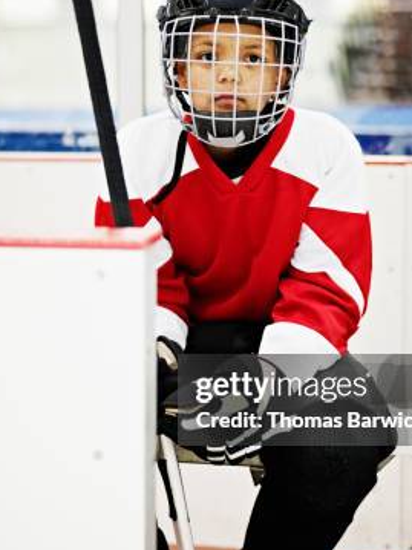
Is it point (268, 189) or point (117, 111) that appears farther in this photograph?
point (117, 111)

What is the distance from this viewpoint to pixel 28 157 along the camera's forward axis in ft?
9.87

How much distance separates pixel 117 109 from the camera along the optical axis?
10.2 feet

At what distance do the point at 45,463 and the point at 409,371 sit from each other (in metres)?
1.03

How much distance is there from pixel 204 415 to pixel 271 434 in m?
0.10

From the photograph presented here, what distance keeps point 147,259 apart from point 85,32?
0.31m

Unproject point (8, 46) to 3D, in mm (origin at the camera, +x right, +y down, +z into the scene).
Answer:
(-562, -648, 3561)

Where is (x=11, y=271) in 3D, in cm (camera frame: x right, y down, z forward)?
(-22, 0, 144)

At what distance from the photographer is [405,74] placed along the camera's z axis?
3191 mm

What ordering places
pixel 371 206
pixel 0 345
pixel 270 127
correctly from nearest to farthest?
pixel 0 345 < pixel 270 127 < pixel 371 206

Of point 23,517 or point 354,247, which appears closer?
point 23,517

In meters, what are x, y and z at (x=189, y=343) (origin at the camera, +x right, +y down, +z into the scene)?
(-0.03, 0.11, 1.94)

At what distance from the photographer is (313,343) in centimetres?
183

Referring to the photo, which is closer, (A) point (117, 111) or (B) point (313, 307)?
(B) point (313, 307)

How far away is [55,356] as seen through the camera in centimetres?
145

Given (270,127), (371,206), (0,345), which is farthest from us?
(371,206)

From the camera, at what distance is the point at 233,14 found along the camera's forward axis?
178 centimetres

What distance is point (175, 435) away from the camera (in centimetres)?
177

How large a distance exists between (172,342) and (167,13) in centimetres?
48

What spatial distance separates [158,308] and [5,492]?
504 millimetres

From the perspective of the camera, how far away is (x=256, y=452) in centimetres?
179

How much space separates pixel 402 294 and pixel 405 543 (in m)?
0.59

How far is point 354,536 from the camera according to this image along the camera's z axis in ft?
9.77
